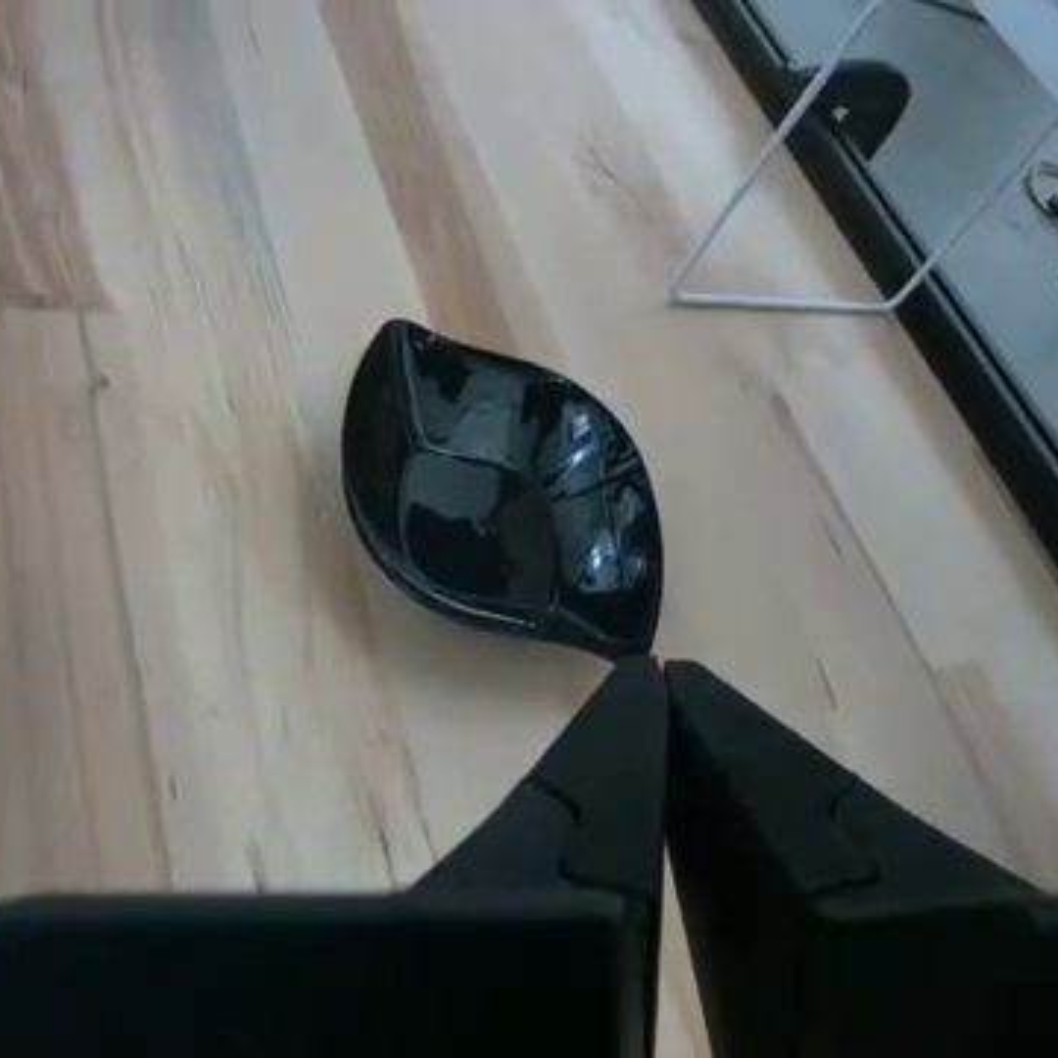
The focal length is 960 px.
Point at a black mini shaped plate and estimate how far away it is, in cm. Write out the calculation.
Position in the image: (495, 480)
Opposite edges: (345, 442), (662, 550)
Span in the image = sqrt((662 - 345)^2 + (550 - 442)^2) = 335 px
Actual span: about 8.4 cm
Distance = focal length * actual span / span in the image = 960 * 8.4 / 335 = 24.1 cm
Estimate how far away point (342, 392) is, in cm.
27.0
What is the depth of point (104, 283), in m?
0.26
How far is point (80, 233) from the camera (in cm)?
26.2
